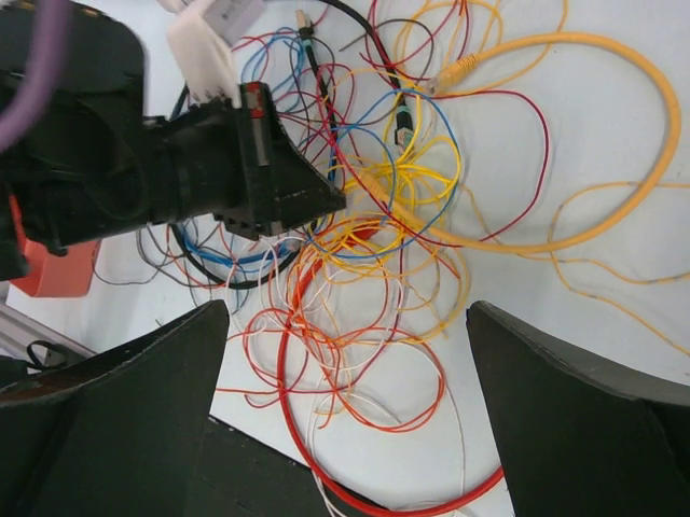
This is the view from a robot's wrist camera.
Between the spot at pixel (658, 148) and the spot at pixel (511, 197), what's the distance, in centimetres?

Just about 9.3cm.

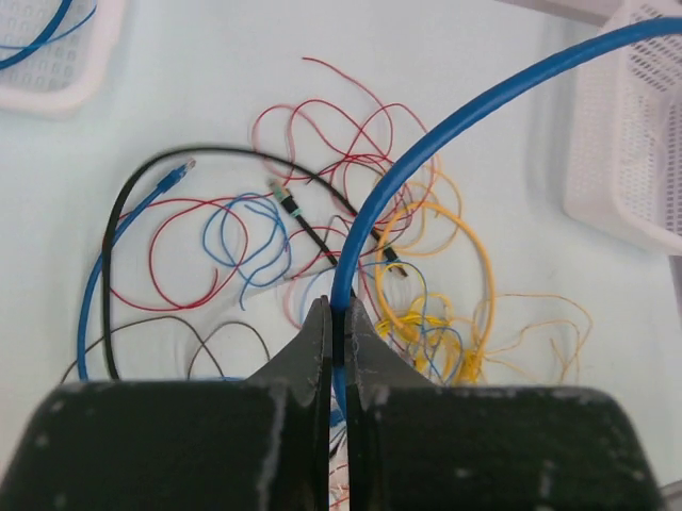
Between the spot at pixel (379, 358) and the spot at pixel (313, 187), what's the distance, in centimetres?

Just about 36.6cm.

